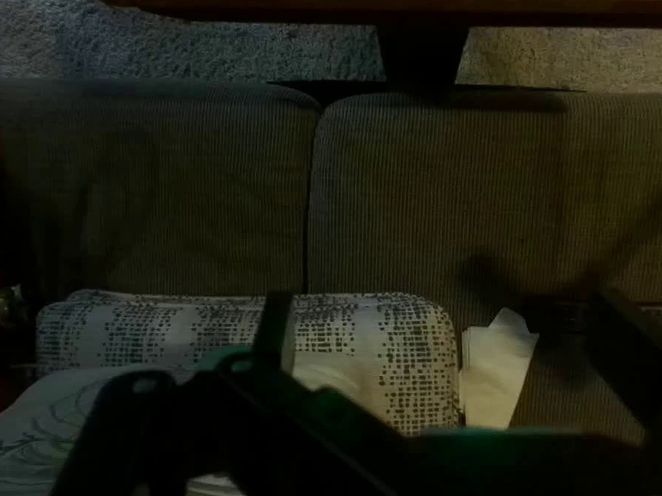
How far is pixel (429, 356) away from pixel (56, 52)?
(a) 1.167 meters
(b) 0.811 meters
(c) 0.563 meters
a
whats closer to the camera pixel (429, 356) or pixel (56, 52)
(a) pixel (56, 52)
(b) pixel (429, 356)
b
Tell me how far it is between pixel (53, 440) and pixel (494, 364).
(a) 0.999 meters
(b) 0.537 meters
b
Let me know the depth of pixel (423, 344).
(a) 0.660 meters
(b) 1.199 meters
a
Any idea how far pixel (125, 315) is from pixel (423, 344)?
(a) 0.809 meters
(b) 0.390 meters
b
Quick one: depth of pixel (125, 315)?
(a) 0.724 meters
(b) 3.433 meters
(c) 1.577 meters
a
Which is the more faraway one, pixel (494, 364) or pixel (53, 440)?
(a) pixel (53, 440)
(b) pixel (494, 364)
b
